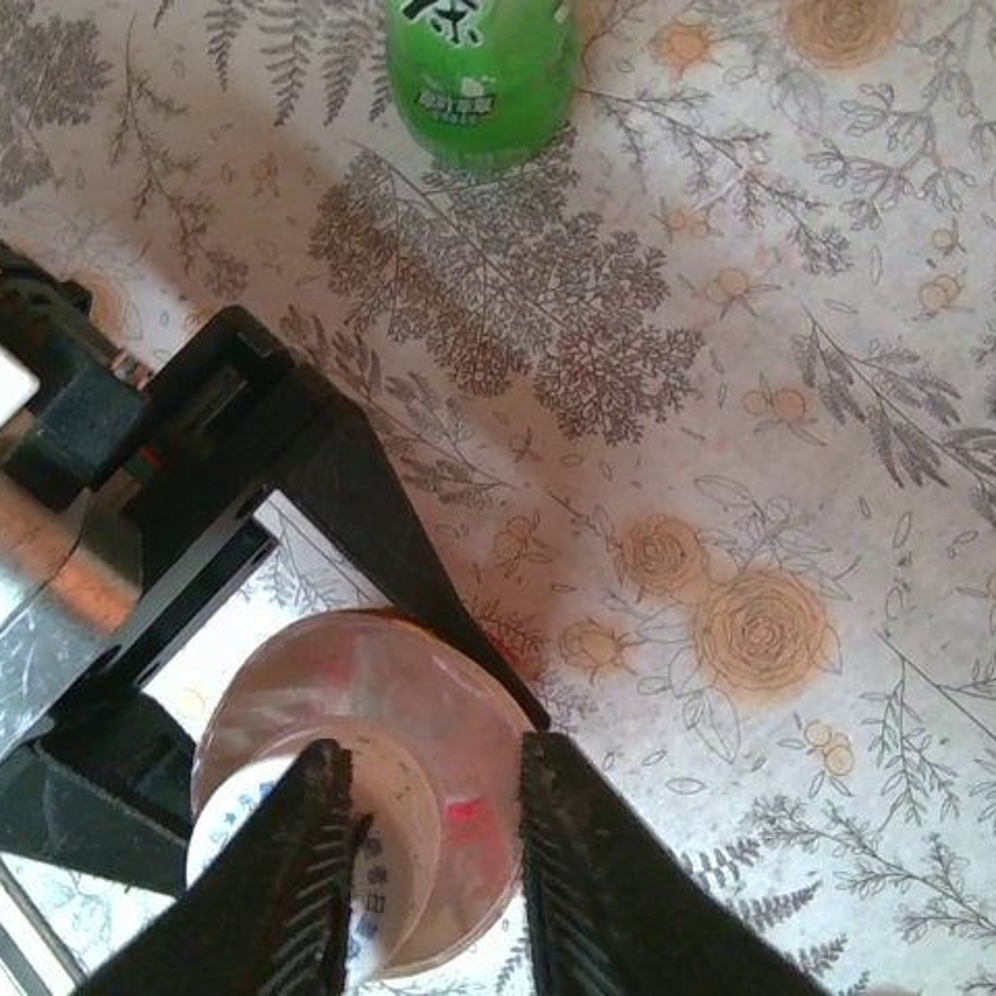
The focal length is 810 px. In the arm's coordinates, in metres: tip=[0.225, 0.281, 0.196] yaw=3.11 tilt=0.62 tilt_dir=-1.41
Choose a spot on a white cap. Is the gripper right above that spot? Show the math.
White cap: pixel (389, 841)
Spot straight below the gripper: (470, 729)
Gap right in the picture ≈ -0.006 m
Gap up in the picture ≈ -0.007 m
Picture right, in the arm's axes = (cos(yaw), sin(yaw)) = (cos(3.11), sin(3.11)) = (-1.000, 0.032)
Picture up, in the arm's axes = (-sin(yaw), cos(yaw)) = (-0.032, -1.000)
Move = gap right × picture right + gap up × picture up = -0.006 × (-1.000, 0.032) + (-0.007) × (-0.032, -1.000) = (0.006, 0.007) m
Target = tip + move = (0.225, 0.281) + (0.006, 0.007) = (0.231, 0.288) m
Length of the move = √(0.006² + 0.007²) = 0.009 m
Lined up (within 0.02 m)? 0.009 < 0.02, so yes
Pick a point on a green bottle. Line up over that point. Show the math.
Green bottle: pixel (482, 71)
Spot straight below the gripper: (470, 729)
Gap right in the picture ≈ 0.000 m
Gap up in the picture ≈ 0.180 m
Picture right, in the arm's axes = (cos(yaw), sin(yaw)) = (cos(3.11), sin(3.11)) = (-1.000, 0.032)
Picture up, in the arm's axes = (-sin(yaw), cos(yaw)) = (-0.032, -1.000)
Move = gap right × picture right + gap up × picture up = 0.000 × (-1.000, 0.032) + 0.180 × (-0.032, -1.000) = (-0.006, -0.180) m
Target = tip + move = (0.225, 0.281) + (-0.006, -0.180) = (0.219, 0.101) m
Length of the move = √((-0.006)² + (-0.180)²) = 0.180 m
Lined up to begin with (within 0.02 m)? 0.180 ≥ 0.02, so no
